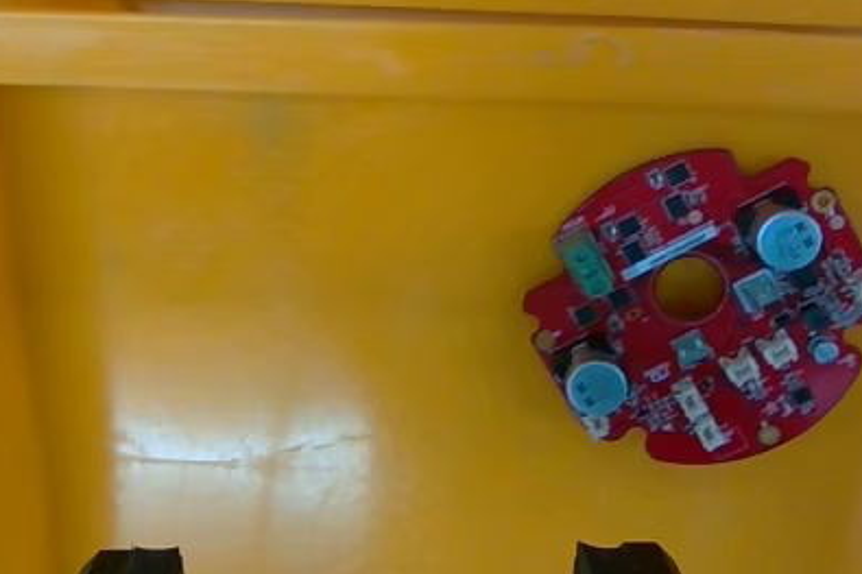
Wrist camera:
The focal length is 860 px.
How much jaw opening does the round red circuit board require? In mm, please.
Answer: 90mm
